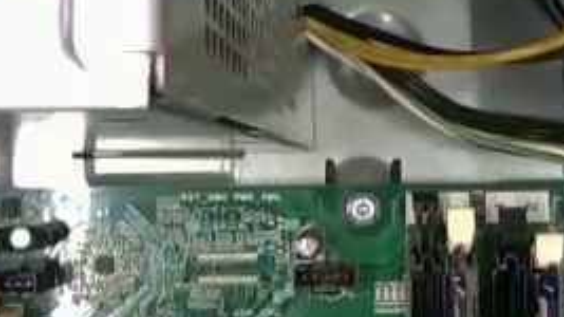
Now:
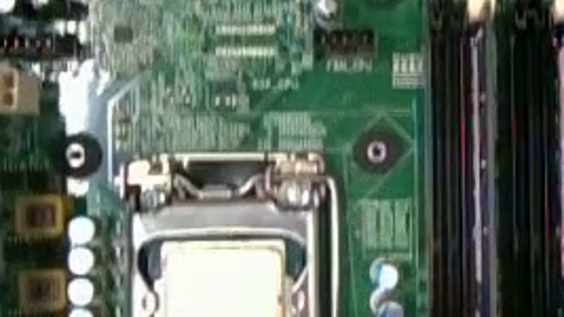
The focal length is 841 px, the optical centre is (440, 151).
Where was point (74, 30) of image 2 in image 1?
[56, 258]
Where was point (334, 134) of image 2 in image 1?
out of view
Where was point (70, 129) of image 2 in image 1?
out of view
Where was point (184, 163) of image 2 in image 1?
out of view
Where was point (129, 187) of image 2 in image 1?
out of view
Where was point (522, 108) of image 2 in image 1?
out of view
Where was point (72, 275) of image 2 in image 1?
out of view
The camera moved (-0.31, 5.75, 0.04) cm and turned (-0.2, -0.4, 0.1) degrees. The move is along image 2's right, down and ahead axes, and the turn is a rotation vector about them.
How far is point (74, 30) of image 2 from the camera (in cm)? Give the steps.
Same point in image 1: (56, 258)
Lens distortion: small
Corrected for the turn = (56, 258) rotated by (0.2, 0.4, -0.1) degrees = (63, 255)
Shift in y = 255 - 30 = 225 px
Pixels from centre = 255 - 151 = 104 px
Depth = (focal length × move down - pixels from centre × move ahead) / shift = (841 × 5.75 - 104 × 0.04) / 225 = (4835.75 - 4.16) / 225 = 4831.59 / 225 = 21.5 cm
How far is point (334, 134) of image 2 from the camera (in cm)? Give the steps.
Same point in image 1: out of view, so can't triangulate
Depth ≈ 21.3 cm
